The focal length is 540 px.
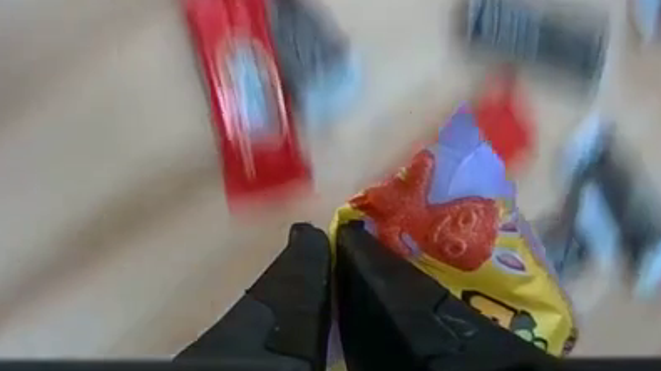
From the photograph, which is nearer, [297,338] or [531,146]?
[297,338]

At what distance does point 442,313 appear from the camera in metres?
0.07

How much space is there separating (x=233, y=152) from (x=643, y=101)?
21.2cm

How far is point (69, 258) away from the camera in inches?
8.19

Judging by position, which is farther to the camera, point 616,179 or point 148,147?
point 616,179

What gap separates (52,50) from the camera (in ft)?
0.67

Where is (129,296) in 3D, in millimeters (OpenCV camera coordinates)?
(-81, 45, 215)

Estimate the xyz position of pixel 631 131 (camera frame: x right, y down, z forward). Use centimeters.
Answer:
(15.1, -2.8, 28.4)

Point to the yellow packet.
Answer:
[479, 264]

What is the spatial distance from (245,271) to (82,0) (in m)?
0.13

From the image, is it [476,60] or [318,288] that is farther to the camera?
[476,60]

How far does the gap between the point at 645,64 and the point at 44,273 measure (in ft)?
0.98

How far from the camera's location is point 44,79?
0.20m

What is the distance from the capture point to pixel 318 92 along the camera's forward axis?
232mm

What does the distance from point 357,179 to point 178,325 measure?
97 millimetres

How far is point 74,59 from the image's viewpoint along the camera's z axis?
20.7 cm

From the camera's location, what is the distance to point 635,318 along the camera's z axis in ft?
0.93

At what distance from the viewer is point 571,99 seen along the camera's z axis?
274mm
